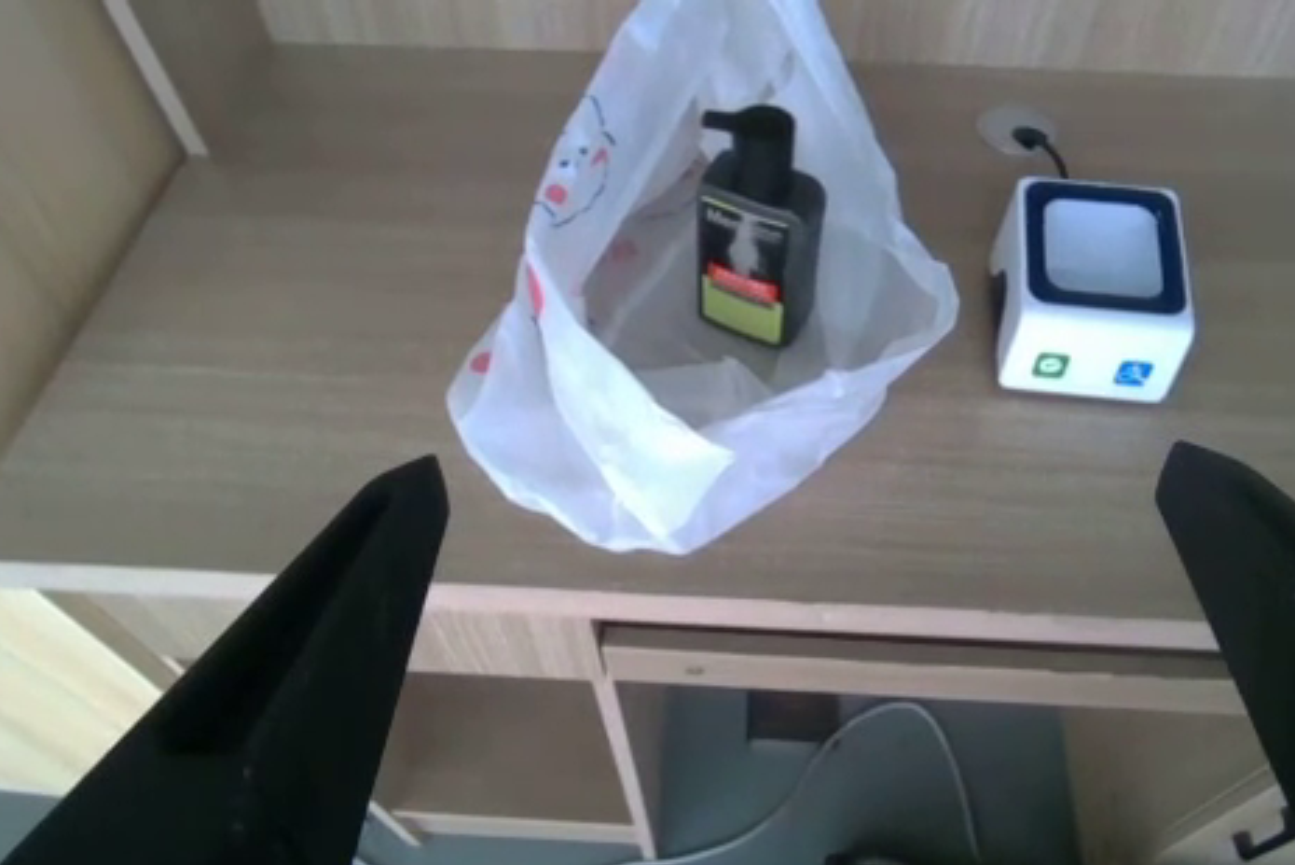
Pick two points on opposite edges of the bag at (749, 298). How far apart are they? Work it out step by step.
Actual size ≈ 18.8 cm
Endpoints: (541, 182), (893, 378)
Size in the image = √((893 − 541)² + (378 − 182)²) = 403 px
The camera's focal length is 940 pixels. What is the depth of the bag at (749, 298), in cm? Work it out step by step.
Distance = focal length × actual size ÷ size in the image = 940 × 18.8 ÷ 403 = 43.9 cm
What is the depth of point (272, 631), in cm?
9.4
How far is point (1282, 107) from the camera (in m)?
0.68
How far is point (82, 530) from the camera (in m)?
0.48
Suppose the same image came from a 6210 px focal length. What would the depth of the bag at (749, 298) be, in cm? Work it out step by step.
Distance = focal length × actual size ÷ size in the image = 6210 × 18.8 ÷ 403 = 289.7 cm
